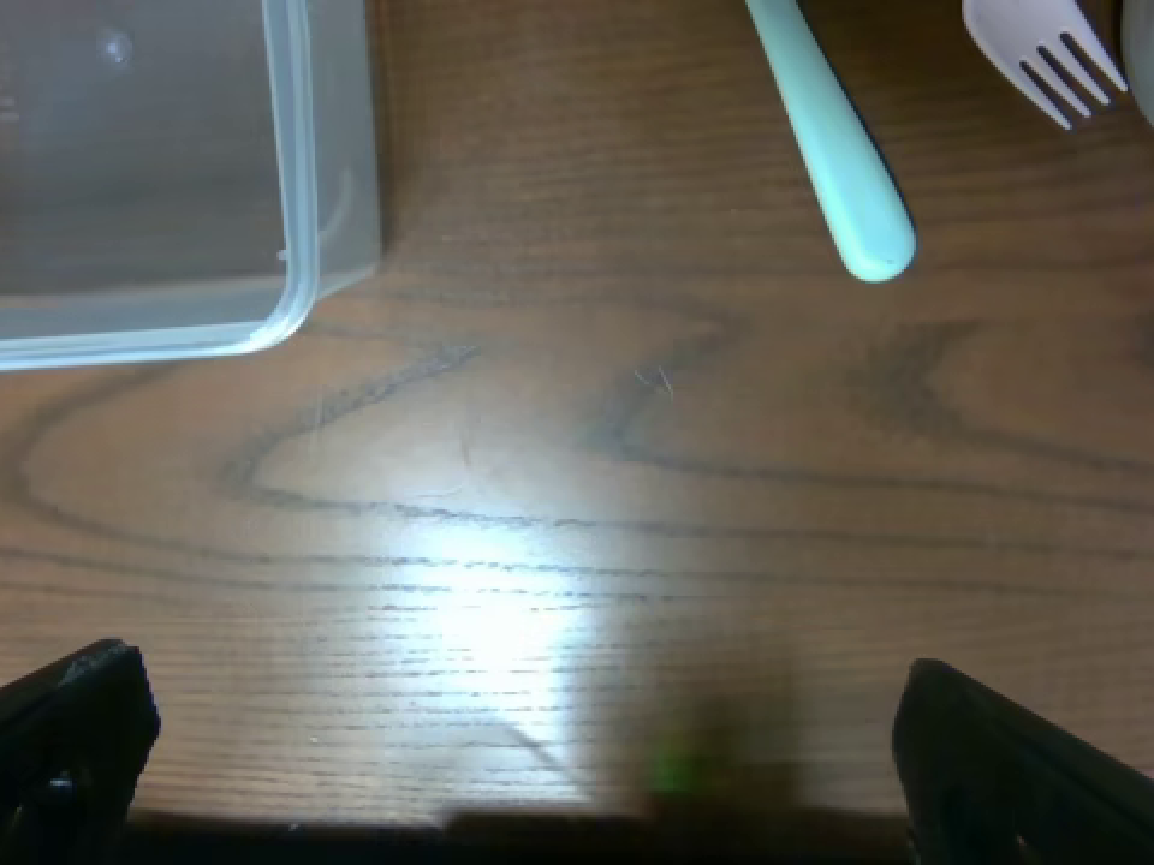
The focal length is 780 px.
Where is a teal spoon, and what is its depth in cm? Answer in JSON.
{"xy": [869, 224], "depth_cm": 23.6}
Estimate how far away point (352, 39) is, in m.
0.247
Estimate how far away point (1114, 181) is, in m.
0.230
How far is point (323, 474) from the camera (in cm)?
28.6
